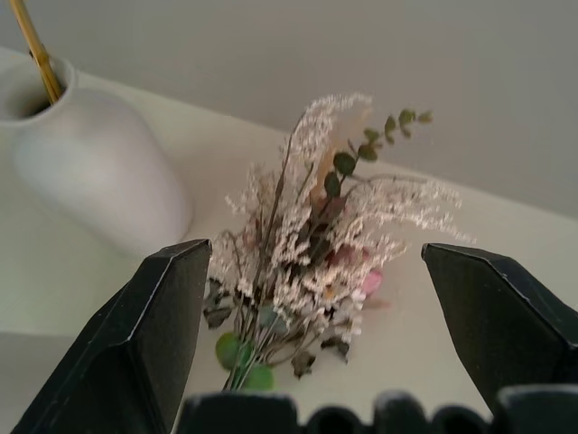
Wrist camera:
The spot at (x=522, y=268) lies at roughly 7.4 centimeters from the camera.
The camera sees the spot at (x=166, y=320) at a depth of 7.0 centimeters.
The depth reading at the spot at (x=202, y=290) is 10.0 centimeters.
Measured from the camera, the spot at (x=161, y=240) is 36.3 centimeters away.
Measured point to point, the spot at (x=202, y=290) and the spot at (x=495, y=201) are 41.8 centimeters apart.
